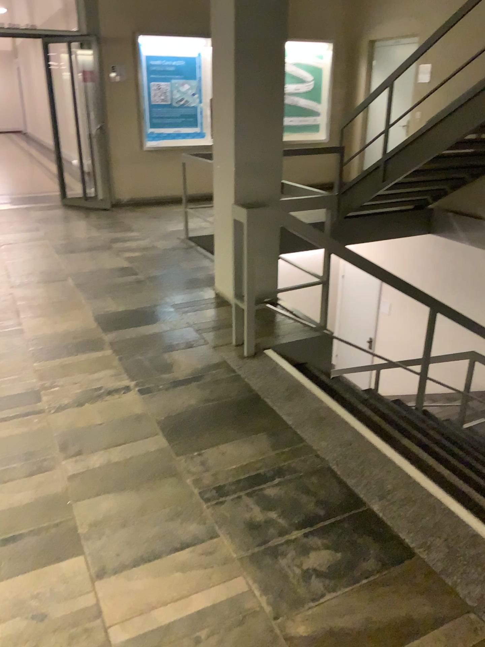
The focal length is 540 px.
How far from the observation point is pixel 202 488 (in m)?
2.19

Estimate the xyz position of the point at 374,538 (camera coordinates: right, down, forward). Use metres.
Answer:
(0.48, 0.80, 1.93)

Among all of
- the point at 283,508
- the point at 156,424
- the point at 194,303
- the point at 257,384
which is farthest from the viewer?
the point at 194,303

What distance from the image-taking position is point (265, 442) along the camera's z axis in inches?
97.2

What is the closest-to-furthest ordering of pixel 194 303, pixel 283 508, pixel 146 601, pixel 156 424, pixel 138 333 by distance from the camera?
pixel 146 601 < pixel 283 508 < pixel 156 424 < pixel 138 333 < pixel 194 303

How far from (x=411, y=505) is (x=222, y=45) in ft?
9.82

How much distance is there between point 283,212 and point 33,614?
7.61ft

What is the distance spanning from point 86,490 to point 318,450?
101 centimetres

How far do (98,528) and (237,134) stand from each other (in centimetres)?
262

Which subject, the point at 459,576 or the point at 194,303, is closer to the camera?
the point at 459,576

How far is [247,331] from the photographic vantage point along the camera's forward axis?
3219mm

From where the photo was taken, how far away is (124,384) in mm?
2969

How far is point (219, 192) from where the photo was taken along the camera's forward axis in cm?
375

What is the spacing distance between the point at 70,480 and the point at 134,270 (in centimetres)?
286

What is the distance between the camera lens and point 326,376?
351cm

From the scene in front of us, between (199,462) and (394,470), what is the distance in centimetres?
83

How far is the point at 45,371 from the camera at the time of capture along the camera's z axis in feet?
10.2

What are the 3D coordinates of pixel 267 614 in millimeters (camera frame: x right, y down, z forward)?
(81, 913, 1647)

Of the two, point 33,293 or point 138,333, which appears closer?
point 138,333

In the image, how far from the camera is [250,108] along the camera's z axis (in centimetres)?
352

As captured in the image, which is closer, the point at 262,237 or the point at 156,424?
the point at 156,424

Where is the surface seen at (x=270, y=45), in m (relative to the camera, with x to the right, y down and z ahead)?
(0.18, -1.71, 3.39)

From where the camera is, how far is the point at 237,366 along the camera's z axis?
317 cm
